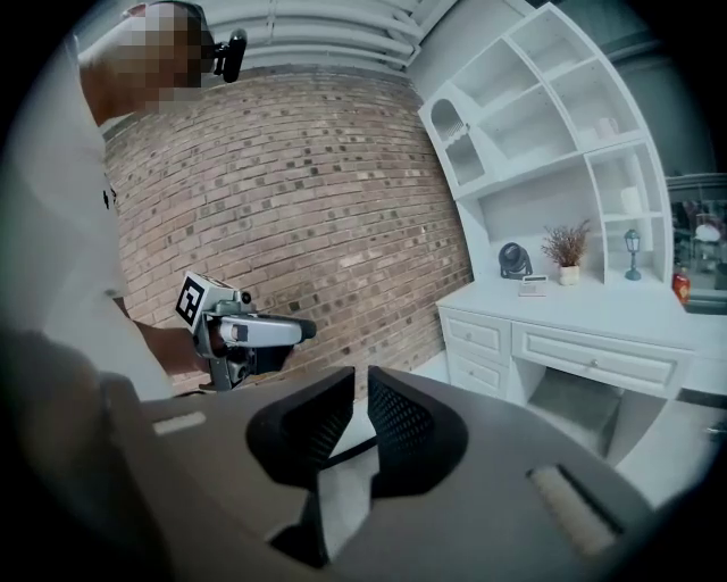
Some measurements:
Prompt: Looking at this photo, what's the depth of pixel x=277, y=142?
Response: 64.6 centimeters.

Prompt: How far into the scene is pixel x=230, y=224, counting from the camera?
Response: 60.8 centimeters.

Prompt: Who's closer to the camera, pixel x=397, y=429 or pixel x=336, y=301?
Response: Pixel x=397, y=429.

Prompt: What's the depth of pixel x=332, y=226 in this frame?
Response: 77.1 centimeters.

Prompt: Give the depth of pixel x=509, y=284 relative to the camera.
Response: 72.0 centimeters.

